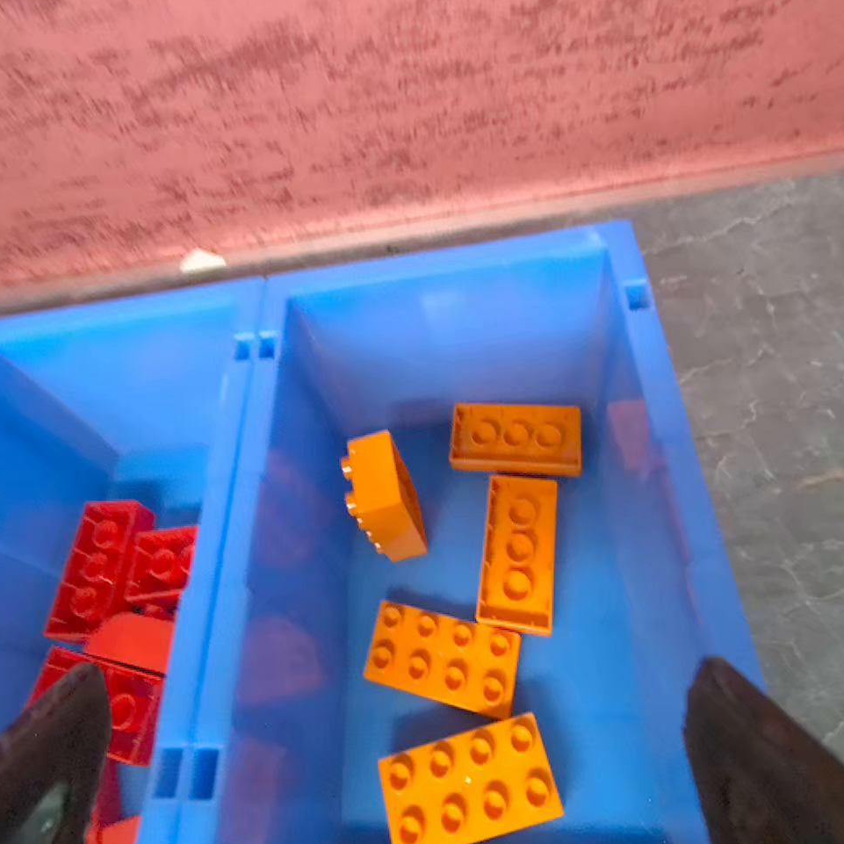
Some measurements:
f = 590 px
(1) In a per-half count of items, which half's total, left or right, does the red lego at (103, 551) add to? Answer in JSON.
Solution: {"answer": "left"}
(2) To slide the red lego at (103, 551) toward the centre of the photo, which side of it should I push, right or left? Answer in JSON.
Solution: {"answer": "left"}
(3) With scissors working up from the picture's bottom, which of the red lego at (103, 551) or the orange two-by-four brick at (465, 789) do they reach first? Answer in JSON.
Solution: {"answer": "the orange two-by-four brick"}
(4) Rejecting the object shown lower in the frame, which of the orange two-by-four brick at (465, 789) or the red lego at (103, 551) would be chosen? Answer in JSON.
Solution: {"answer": "the red lego"}
